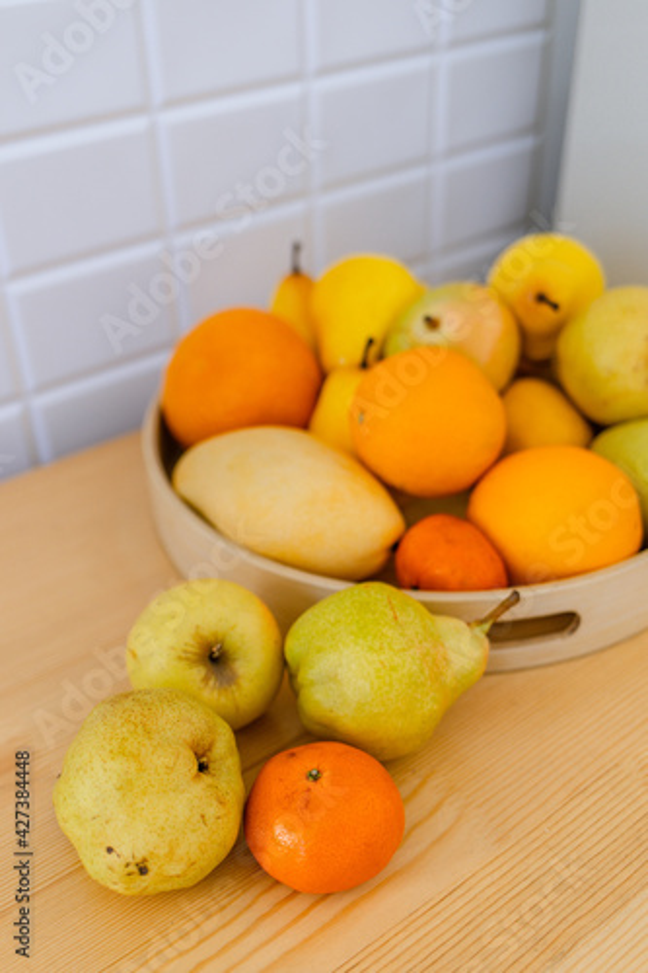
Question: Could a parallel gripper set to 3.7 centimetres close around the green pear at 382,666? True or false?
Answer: false

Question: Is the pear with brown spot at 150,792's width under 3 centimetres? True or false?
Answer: false

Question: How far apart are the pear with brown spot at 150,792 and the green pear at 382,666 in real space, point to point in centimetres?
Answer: 11.2

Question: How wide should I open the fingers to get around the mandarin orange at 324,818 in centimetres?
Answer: 6.4

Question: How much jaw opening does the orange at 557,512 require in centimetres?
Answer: 8.4

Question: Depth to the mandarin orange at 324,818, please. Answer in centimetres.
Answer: 54.7

